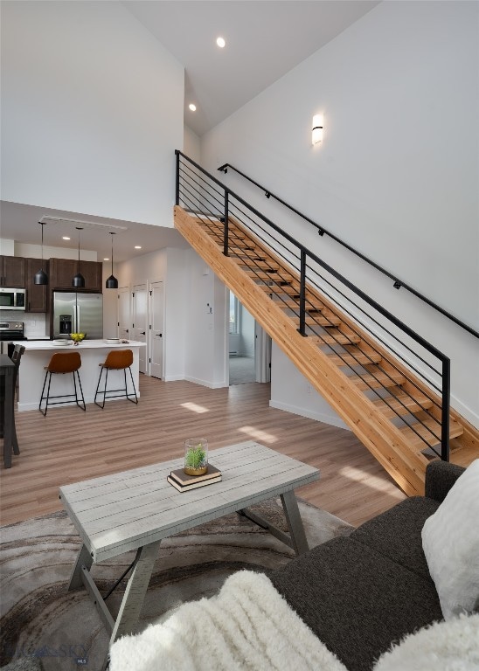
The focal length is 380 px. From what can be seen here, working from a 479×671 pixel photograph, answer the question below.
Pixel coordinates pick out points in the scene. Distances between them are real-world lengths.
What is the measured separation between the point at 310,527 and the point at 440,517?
1283mm

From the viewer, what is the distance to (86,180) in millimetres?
5195

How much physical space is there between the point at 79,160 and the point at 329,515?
5204 millimetres

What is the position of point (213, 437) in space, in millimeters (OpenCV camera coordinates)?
(-294, 1161, 4324)

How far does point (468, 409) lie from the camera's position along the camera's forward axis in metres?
3.55

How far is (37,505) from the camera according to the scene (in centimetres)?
278

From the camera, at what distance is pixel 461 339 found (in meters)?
3.60

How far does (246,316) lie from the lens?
521 inches

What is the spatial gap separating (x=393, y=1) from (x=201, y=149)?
174 inches

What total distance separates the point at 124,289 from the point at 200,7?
236 inches

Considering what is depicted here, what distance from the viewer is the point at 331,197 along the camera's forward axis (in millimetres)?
4852

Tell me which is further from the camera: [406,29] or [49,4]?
[49,4]

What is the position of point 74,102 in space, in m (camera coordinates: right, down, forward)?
(-2.21, -3.13, 5.09)

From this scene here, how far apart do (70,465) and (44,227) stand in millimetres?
4325

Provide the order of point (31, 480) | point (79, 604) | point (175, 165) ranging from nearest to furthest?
1. point (79, 604)
2. point (31, 480)
3. point (175, 165)

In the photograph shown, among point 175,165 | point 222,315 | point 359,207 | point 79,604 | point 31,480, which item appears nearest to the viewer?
point 79,604

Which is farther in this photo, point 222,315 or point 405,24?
point 222,315

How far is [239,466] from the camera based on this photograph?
222 centimetres

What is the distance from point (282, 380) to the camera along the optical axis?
5.70 m

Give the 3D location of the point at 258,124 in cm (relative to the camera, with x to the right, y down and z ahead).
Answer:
(30, -342, 614)

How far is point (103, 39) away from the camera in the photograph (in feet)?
17.5

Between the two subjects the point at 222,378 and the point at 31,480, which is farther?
the point at 222,378

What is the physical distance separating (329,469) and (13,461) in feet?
9.67
